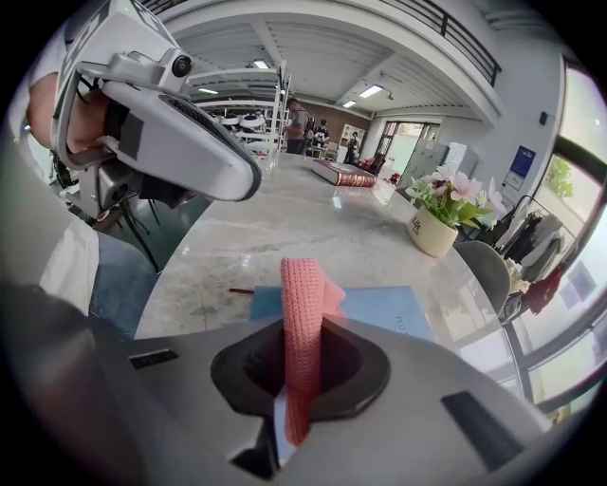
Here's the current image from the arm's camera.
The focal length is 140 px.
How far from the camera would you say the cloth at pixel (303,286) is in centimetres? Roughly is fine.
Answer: It's 8 centimetres away.
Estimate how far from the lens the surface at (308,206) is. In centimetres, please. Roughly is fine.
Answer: It's roughly 31 centimetres from the lens.
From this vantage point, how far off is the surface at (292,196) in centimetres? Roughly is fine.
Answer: Maybe 34 centimetres.
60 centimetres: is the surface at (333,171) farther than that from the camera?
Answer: No.
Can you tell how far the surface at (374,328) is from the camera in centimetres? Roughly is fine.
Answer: Roughly 7 centimetres.
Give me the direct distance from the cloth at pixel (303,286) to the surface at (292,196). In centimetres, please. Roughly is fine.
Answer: Just about 29 centimetres.
